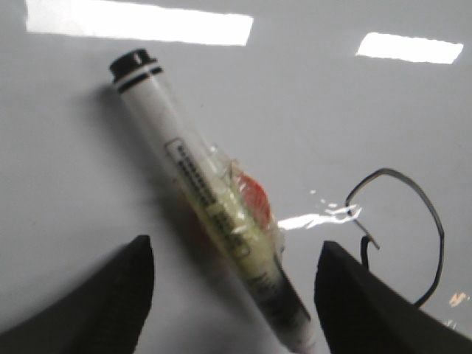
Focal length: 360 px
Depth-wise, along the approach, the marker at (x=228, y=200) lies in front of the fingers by 0.9 cm.
